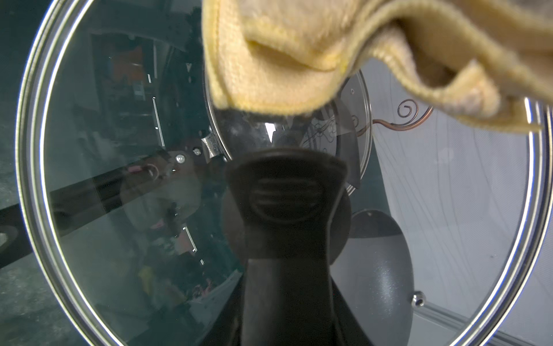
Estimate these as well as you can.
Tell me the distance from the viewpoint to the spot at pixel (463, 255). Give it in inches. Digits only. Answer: 18.0
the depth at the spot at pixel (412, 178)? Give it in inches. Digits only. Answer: 20.1
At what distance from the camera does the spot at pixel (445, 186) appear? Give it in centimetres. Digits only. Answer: 45.9
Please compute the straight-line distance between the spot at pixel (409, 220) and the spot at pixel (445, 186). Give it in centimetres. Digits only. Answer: 12.5
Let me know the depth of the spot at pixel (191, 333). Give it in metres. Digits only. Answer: 0.291
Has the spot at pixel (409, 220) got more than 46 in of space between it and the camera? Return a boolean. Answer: false
